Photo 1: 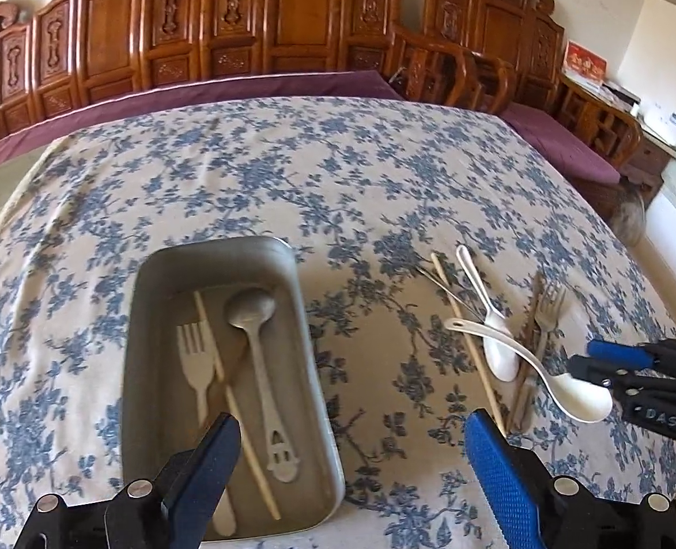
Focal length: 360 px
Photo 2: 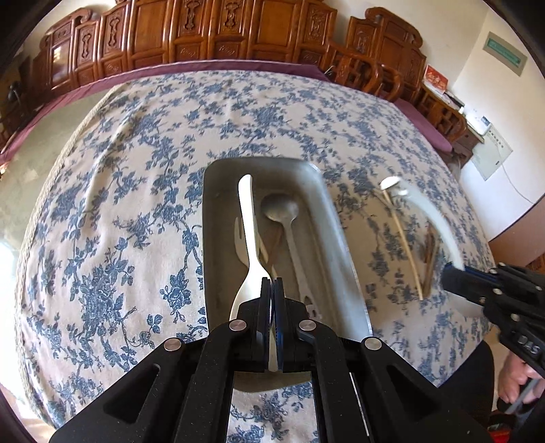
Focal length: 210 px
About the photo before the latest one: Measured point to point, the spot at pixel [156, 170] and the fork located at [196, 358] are 31.2 cm apart.
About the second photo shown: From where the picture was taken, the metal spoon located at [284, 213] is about 24.3 cm away.
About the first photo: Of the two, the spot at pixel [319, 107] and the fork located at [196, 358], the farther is the spot at pixel [319, 107].
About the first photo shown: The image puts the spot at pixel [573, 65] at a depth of 121.2 cm.
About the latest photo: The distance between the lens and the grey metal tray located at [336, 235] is 19.2 cm.
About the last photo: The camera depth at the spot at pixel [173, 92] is 36.4 cm.
